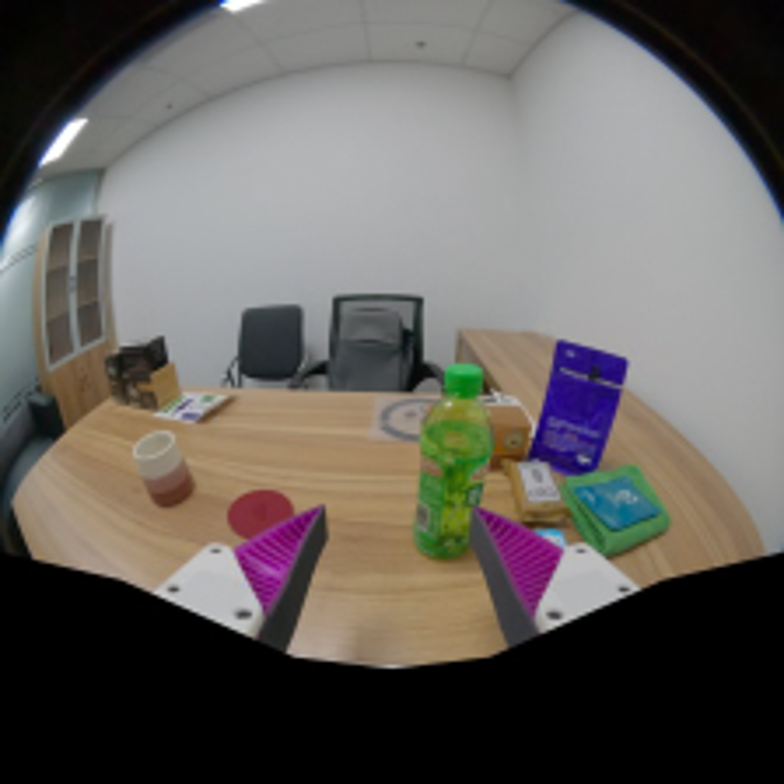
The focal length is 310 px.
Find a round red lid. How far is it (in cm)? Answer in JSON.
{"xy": [267, 512], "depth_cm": 33.7}
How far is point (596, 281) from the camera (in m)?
0.90
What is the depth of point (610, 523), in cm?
25.6
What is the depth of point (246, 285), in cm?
155.3
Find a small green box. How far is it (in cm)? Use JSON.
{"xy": [596, 533], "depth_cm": 26.7}
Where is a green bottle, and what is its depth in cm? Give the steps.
Pixel: (453, 467)
Edge pixels: (422, 459), (489, 464)
Size in the image = sqrt((489 - 422)^2 + (464 - 459)^2) = 67 px
Real size: about 5.6 cm
Distance from the camera = focal length * real size / size in the image = 310 * 5.6 / 67 = 25.9 cm
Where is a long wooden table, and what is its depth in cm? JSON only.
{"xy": [351, 449], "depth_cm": 48.2}
